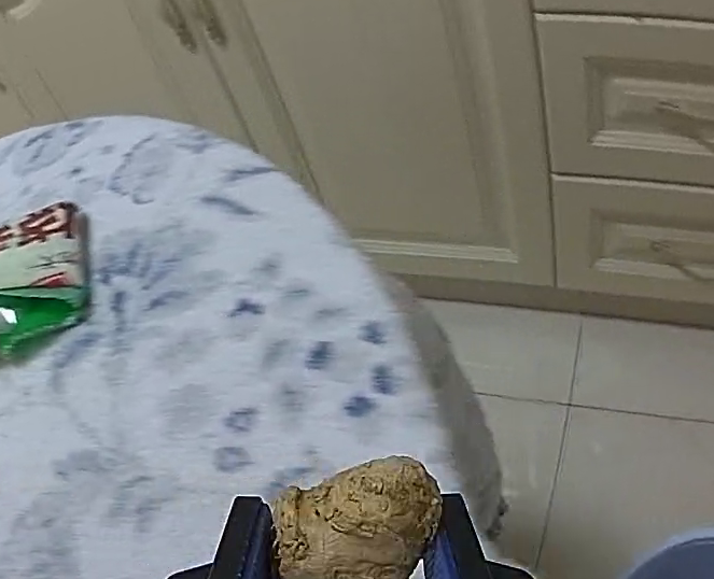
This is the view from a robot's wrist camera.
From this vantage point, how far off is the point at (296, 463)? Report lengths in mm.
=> 171
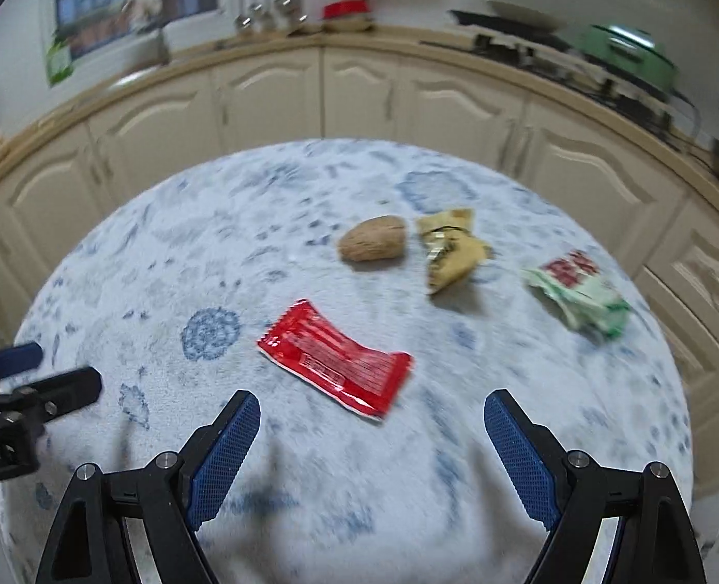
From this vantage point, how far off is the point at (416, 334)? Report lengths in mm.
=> 174
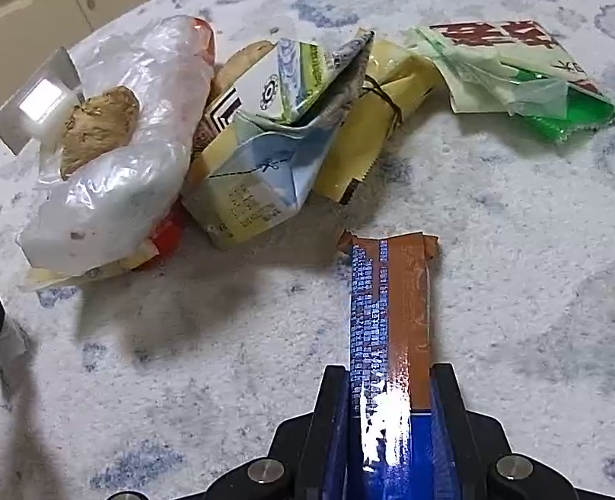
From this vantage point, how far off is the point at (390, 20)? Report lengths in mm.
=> 228
